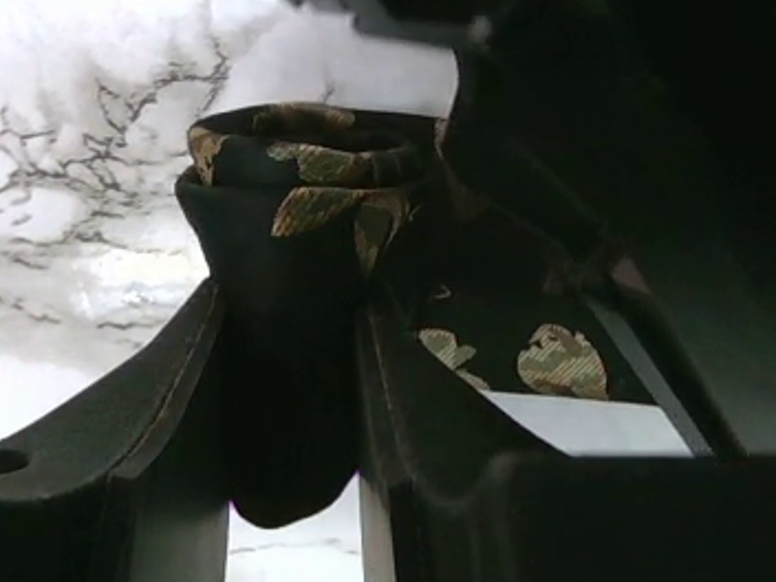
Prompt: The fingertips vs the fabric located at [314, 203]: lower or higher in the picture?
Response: lower

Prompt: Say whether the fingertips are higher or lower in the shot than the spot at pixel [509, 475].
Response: higher

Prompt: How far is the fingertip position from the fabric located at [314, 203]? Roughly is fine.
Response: about 3 centimeters

